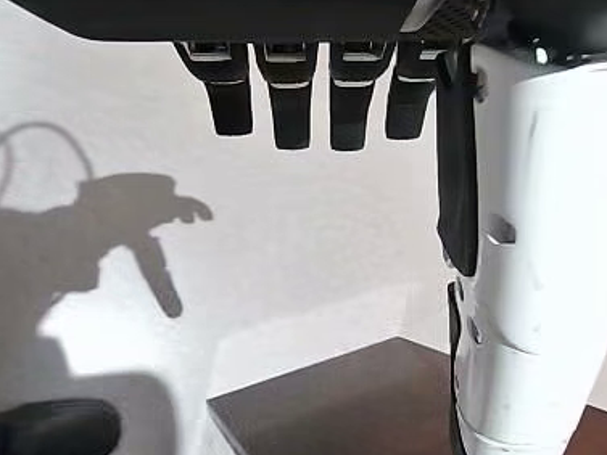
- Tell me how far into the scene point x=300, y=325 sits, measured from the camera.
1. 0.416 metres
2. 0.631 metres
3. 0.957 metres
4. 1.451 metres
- 2. 0.631 metres
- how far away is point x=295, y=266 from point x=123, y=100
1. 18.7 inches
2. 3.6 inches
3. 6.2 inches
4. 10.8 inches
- 4. 10.8 inches
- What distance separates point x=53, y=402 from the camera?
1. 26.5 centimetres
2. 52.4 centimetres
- 2. 52.4 centimetres
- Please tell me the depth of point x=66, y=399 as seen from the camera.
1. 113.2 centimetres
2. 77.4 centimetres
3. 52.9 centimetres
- 3. 52.9 centimetres
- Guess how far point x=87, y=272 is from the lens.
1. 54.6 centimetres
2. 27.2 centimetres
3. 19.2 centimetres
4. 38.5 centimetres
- 1. 54.6 centimetres
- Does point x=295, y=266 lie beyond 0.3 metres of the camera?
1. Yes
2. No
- 1. Yes
